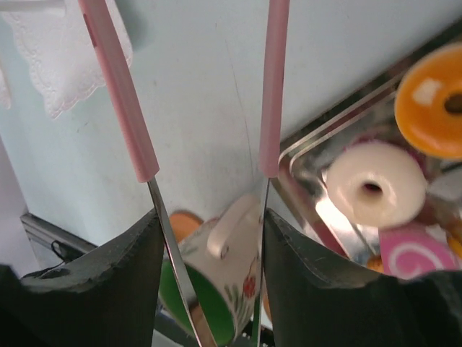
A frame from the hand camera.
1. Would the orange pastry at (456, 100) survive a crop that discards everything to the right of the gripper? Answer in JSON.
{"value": "no"}
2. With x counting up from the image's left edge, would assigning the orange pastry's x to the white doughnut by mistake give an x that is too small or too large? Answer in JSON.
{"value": "too large"}
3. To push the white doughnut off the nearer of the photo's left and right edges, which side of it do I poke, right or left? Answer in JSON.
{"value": "left"}
